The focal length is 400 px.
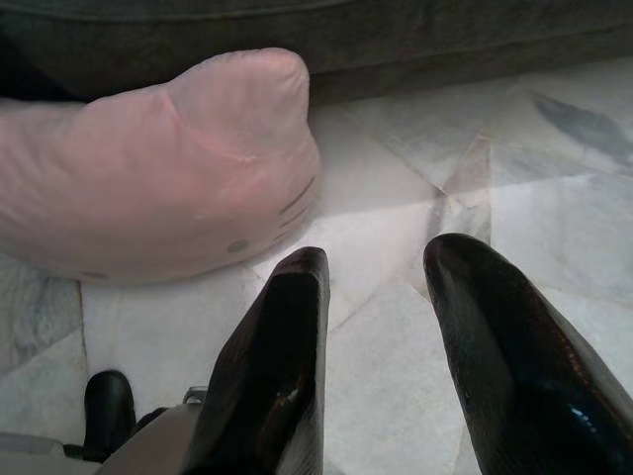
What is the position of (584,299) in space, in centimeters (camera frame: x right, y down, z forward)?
(45.8, 11.7, 68.0)

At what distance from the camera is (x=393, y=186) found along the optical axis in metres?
0.705

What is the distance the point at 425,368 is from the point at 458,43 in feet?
1.556

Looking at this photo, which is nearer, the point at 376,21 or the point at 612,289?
the point at 376,21

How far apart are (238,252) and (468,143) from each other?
467 mm

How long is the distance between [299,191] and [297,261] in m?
0.438

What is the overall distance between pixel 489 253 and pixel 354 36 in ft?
1.270

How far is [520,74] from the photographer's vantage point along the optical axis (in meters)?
0.797

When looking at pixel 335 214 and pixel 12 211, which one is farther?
pixel 335 214

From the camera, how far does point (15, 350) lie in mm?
625

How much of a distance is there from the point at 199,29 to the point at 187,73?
4.2cm

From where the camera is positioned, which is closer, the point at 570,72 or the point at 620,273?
the point at 620,273

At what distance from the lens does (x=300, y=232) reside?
2.223 feet

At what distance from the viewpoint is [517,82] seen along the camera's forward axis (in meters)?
0.791

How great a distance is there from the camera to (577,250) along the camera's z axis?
697 mm

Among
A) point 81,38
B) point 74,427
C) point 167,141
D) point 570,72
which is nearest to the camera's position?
point 81,38

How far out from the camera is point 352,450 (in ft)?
1.994

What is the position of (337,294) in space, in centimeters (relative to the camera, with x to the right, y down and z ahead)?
(3.3, 10.3, 65.4)

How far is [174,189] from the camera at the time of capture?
40.8cm

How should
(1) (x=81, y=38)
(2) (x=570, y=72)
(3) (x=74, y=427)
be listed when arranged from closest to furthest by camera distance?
(1) (x=81, y=38)
(3) (x=74, y=427)
(2) (x=570, y=72)

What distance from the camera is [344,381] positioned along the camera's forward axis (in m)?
0.626

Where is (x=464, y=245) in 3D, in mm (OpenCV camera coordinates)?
(32, 3, 87)

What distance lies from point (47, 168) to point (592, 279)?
0.810m
